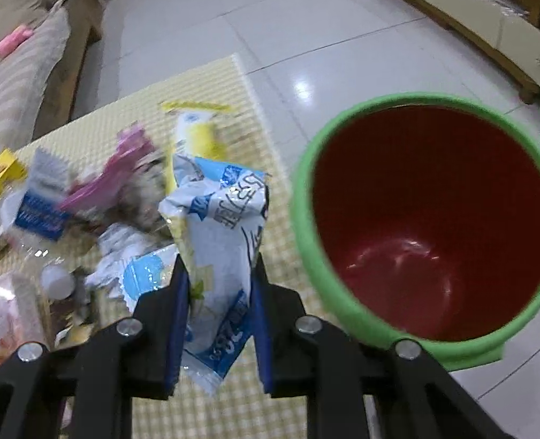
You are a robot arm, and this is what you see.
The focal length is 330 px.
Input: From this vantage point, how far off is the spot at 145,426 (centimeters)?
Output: 21 centimeters
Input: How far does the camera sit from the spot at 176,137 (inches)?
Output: 10 inches
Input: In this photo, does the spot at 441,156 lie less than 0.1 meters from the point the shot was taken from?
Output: nope
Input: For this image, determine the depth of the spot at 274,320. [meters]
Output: 0.09 meters
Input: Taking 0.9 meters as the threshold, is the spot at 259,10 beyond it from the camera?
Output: yep
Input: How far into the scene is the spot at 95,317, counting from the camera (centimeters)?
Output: 25 centimeters
